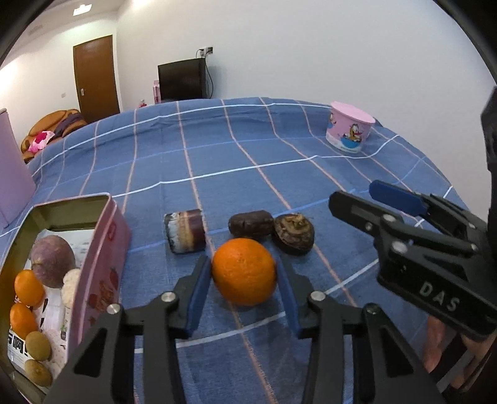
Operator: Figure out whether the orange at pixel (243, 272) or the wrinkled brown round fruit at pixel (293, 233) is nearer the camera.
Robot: The orange.
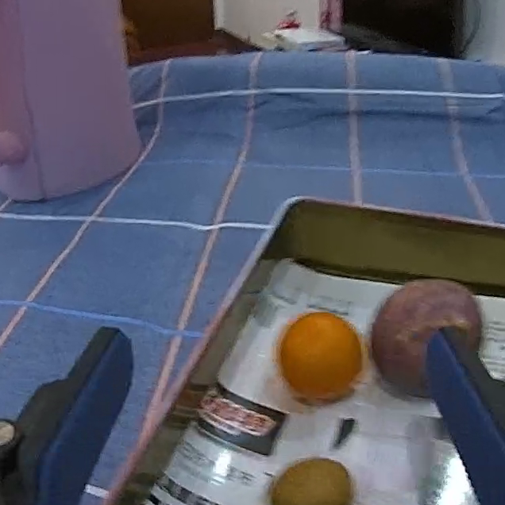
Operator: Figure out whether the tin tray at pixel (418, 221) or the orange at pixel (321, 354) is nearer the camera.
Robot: The orange.
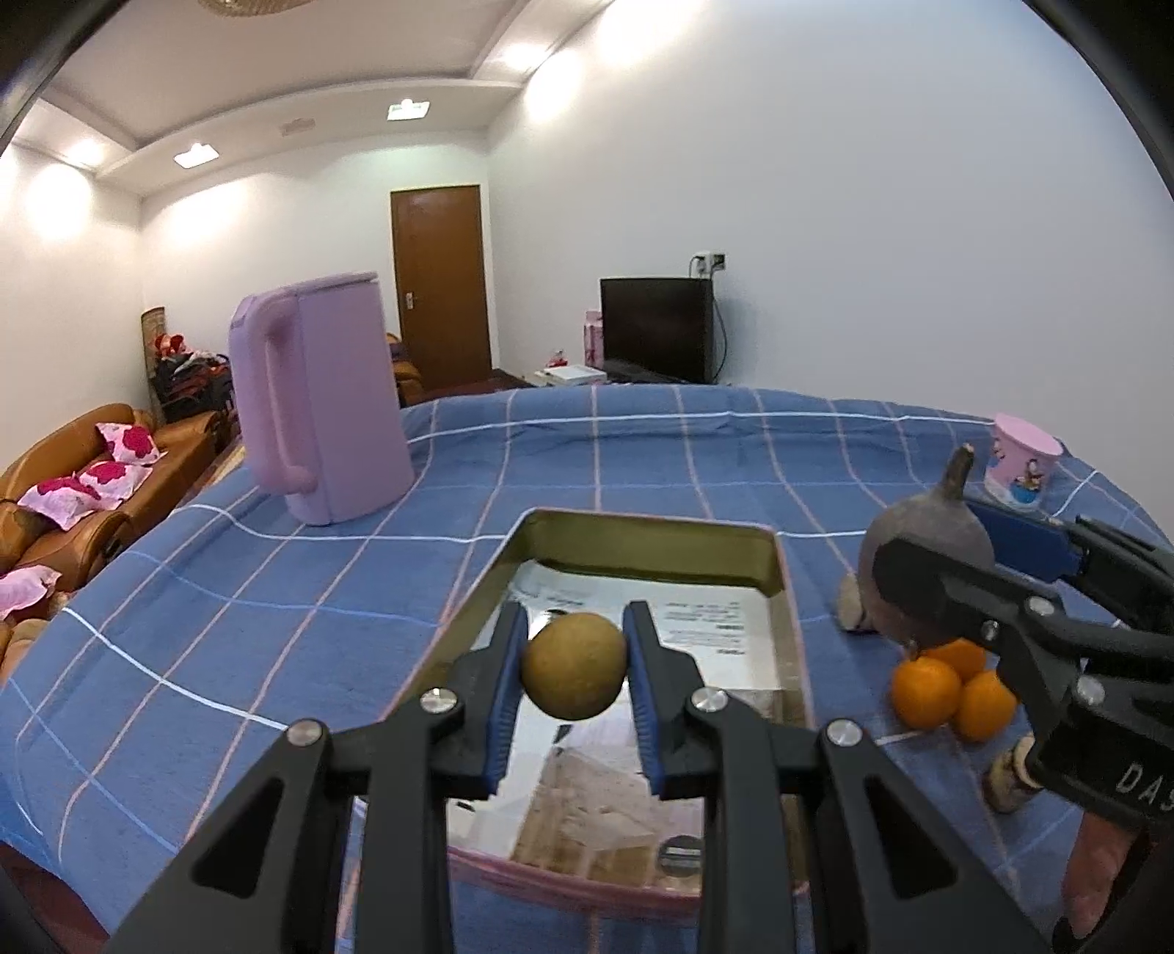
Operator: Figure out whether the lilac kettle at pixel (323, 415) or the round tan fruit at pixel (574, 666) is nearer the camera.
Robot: The round tan fruit.
